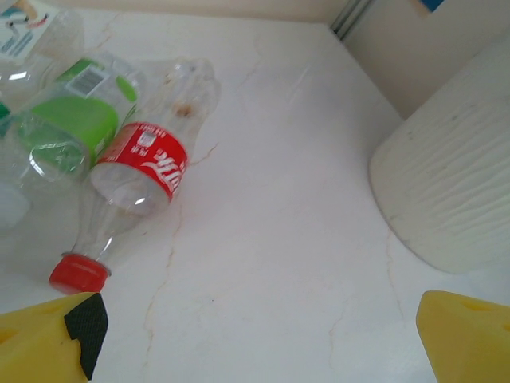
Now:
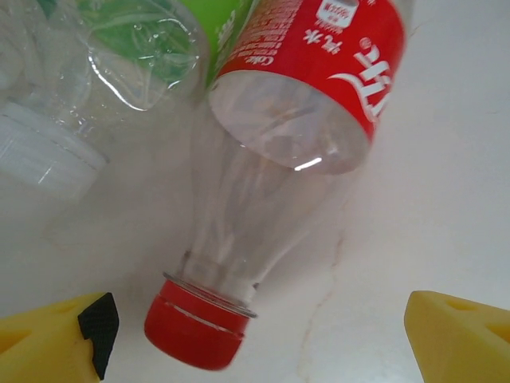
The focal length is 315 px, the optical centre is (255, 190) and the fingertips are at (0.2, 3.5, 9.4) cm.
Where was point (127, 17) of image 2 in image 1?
[49, 142]
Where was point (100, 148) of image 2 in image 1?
[29, 198]
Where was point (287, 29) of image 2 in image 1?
[124, 146]
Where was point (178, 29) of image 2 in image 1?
[74, 147]
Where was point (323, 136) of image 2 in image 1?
[142, 189]
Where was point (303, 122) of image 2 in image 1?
[133, 184]
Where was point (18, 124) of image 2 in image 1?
out of view
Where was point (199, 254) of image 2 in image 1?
[82, 243]
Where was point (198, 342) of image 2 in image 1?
[80, 277]
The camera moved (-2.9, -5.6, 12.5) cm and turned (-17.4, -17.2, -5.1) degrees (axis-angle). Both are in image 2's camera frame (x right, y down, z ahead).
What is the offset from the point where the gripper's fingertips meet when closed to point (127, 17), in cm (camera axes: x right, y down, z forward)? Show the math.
Same point in image 1: (49, 142)
Lens distortion: small, but the shift is too small to rely on once the turn is undone
Estimated depth: about 8.9 cm
Right of the camera = (x - centre x) * depth / focal length = (127 - 255) * 8.9 / 315 = -3.6 cm
Down from the camera = (y - centre y) * depth / focal length = (17 - 190) * 8.9 / 315 = -4.9 cm
Offset = (right, down, depth) - fingertips = (-3.6, -4.9, 8.9) - (0.2, 3.5, 9.4) = (-3.8, -8.4, -0.5) cm
Would closing now pinch that exact spot? no
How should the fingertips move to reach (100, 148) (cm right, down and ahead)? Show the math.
Same point in image 1: (29, 198)
Lens distortion: small
With the camera's turn undone = (29, 198) rotated by (17.4, 17.2, 5.1) degrees = (148, 91)
Shift in y = 91 - 148 = -57 px
Pixels from centre = 91 - 190 = -99 px
Depth = (focal length * move down - pixels from centre * move ahead) / shift = (315 * (-5.6) - (-99) * 12.5) / (-57) = (-1764 - (-1237.5)) / (-57) = -526.5 / (-57) = 9.2 cm
Right of the camera = (x - centre x) * depth / focal length = (100 - 255) * 9.2 / 315 = -4.5 cm
Down from the camera = (y - centre y) * depth / focal length = (148 - 190) * 9.2 / 315 = -1.2 cm
Offset = (right, down, depth) - fingertips = (-4.5, -1.2, 9.2) - (0.2, 3.5, 9.4) = (-4.7, -4.7, -0.2) cm
Would closing now pinch that exact spot? no
